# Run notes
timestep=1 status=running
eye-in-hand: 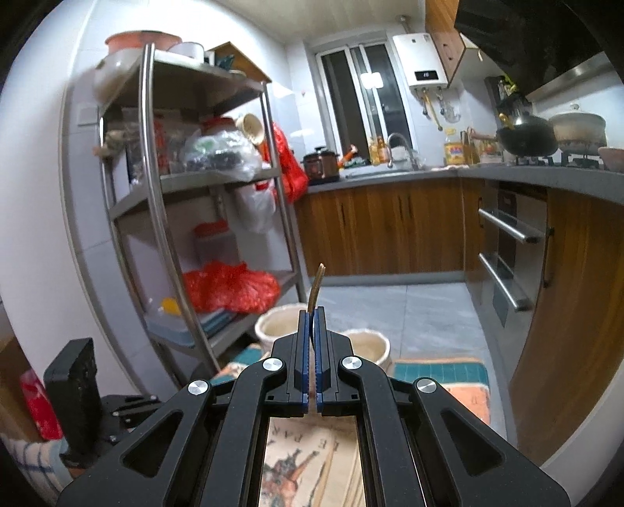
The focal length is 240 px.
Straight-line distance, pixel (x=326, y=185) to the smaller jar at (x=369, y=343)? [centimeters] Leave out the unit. 147.5
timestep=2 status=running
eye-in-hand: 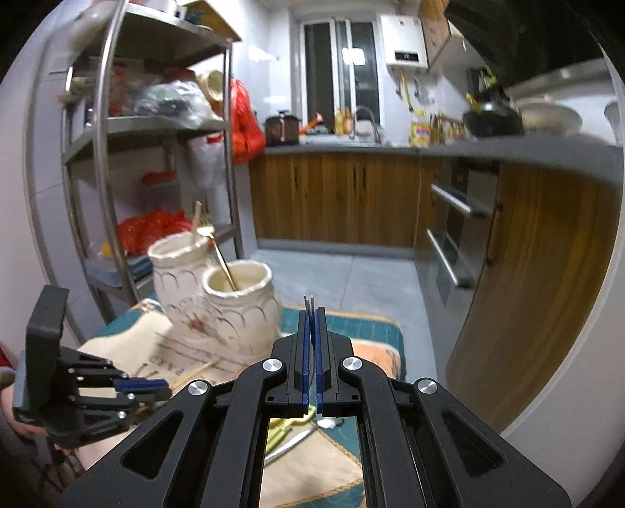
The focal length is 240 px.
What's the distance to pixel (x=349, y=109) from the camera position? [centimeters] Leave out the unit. 188.4
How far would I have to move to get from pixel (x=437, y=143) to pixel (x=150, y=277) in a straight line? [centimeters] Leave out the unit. 192.9
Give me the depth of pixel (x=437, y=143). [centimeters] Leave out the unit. 150.6
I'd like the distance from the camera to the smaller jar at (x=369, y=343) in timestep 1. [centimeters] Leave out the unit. 28.7
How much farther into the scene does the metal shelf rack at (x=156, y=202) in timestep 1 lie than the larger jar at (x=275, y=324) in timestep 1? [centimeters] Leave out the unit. 11.3
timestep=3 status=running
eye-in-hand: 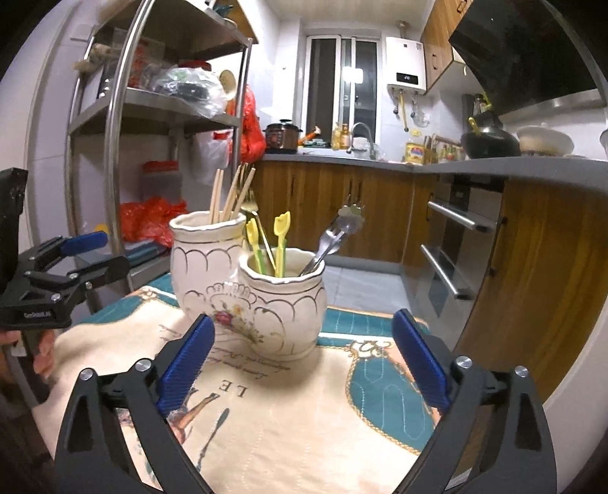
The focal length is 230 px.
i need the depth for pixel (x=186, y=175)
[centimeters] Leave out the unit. 102.1
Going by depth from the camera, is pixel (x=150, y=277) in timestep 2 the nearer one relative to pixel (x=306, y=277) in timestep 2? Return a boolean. true
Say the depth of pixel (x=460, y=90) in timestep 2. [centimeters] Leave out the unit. 125.0
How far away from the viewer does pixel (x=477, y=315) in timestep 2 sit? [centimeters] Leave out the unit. 49.3
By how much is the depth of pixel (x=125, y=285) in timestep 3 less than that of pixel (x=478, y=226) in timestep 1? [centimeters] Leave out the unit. 60.4
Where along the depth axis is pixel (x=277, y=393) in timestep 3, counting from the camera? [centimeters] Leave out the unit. 18.3
